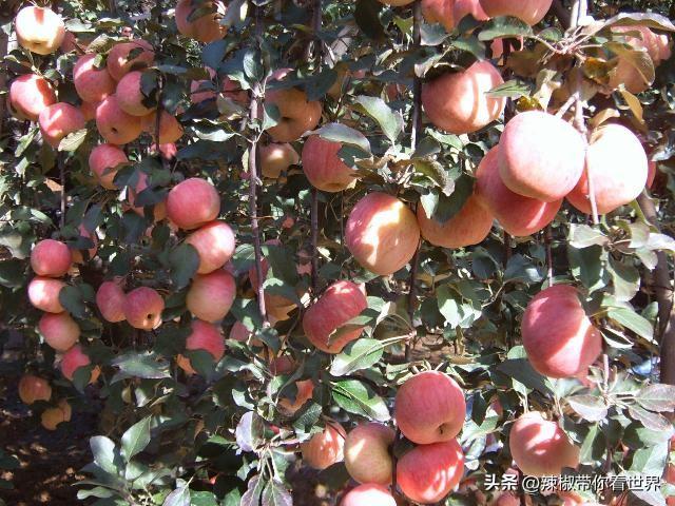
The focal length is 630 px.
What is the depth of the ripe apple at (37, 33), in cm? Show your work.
Edges: (14, 30), (66, 30)
Physical span ≈ 13.4 cm
Apparent span = 66 − 14 = 52 px
Depth = focal length × physical span / apparent span = 630 × 13.4 / 52 = 162.3 cm
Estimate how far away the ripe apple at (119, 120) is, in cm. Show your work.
Edges: (97, 106), (135, 139)
Physical span ≈ 11.3 cm
Apparent span = √((135 − 97)² + (139 − 106)²) = 50 px
Depth = focal length × physical span / apparent span = 630 × 11.3 / 50 = 142.4 cm
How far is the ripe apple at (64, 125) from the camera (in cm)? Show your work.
Edges: (42, 136), (80, 109)
Physical span ≈ 11.8 cm
Apparent span = √((80 − 42)² + (136 − 109)²) = 47 px
Depth = focal length × physical span / apparent span = 630 × 11.8 / 47 = 158.2 cm
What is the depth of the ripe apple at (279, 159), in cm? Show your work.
Edges: (259, 160), (298, 160)
Physical span ≈ 8.7 cm
Apparent span = 298 − 259 = 39 px
Depth = focal length × physical span / apparent span = 630 × 8.7 / 39 = 140.5 cm
